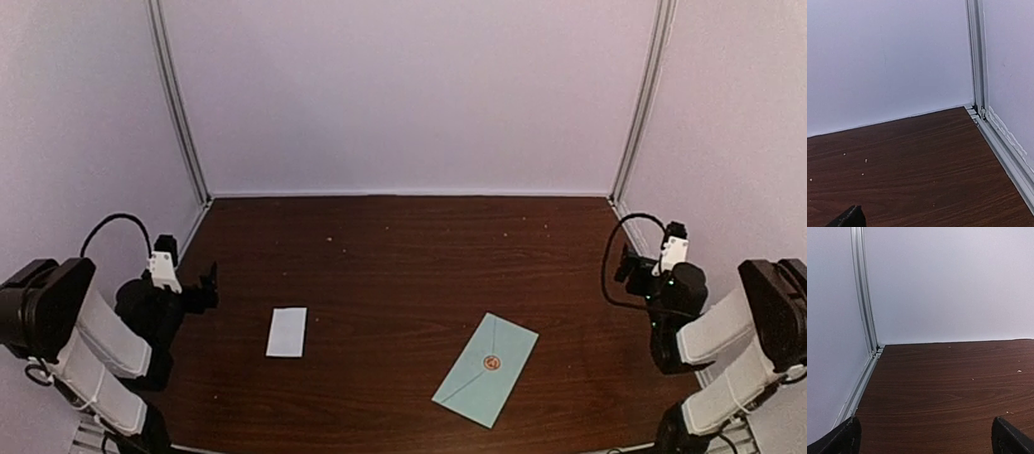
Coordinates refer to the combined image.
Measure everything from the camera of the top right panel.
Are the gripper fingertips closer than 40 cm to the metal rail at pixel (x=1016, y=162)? Yes.
